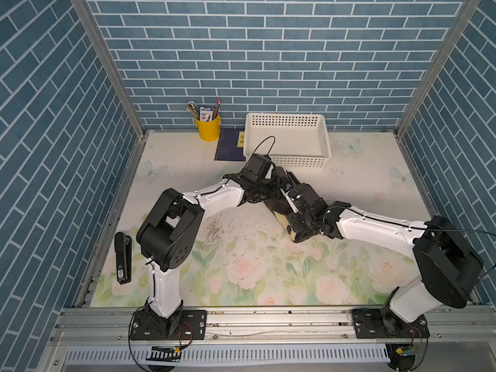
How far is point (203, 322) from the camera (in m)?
0.75
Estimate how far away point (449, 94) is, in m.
0.96
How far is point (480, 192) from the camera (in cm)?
82.0
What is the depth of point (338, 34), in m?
0.93
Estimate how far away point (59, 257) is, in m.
0.76
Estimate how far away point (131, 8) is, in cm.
85.9
